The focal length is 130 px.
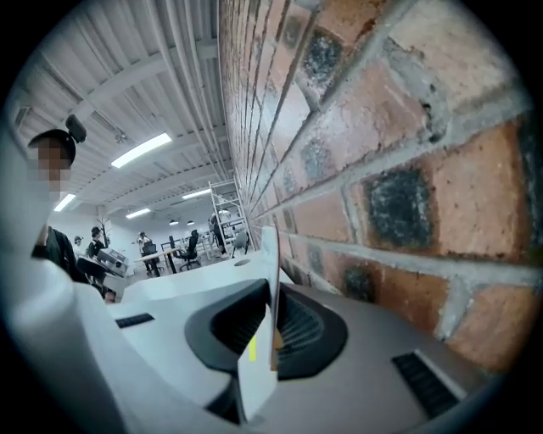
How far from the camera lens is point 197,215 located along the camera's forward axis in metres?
4.188

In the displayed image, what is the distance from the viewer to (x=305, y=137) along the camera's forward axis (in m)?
0.119

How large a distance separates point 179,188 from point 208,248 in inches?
91.67

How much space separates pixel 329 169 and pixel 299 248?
6.23 inches

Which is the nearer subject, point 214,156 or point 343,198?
point 343,198

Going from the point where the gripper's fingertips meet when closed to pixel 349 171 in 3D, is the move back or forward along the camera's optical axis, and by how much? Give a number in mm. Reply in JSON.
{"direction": "back", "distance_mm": 24}

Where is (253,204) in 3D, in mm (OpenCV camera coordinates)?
(-98, -66, 748)

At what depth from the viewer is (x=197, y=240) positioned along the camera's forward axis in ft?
11.465

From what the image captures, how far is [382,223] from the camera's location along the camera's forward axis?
67 mm

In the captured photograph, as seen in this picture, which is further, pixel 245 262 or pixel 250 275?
pixel 245 262

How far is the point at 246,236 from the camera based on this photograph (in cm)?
134.0

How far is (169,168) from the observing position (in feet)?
9.919

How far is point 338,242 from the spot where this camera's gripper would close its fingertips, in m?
0.079

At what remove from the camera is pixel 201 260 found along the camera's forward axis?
151.33 inches

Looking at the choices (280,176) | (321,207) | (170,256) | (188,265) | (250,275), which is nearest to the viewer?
(321,207)

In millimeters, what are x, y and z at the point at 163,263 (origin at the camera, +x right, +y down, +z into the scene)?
(-3976, 1772, 3833)

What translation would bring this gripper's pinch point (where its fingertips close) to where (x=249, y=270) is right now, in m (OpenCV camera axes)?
(-0.047, 0.096, 0.223)

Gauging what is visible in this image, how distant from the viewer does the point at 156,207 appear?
380.0 cm

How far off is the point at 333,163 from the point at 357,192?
1.28 inches

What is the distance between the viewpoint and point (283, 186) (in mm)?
215

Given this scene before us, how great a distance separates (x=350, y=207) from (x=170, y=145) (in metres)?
3.253

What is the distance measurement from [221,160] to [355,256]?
3.529 m

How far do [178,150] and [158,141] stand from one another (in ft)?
2.692

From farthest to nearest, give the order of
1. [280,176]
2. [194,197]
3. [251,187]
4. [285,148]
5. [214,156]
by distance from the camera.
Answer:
[194,197]
[214,156]
[251,187]
[280,176]
[285,148]

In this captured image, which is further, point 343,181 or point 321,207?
point 321,207

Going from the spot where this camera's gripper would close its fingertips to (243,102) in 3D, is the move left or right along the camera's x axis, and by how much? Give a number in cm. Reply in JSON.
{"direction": "left", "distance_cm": 7.5}

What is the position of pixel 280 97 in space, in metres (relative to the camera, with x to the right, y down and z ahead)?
(0.013, -0.151, 0.130)
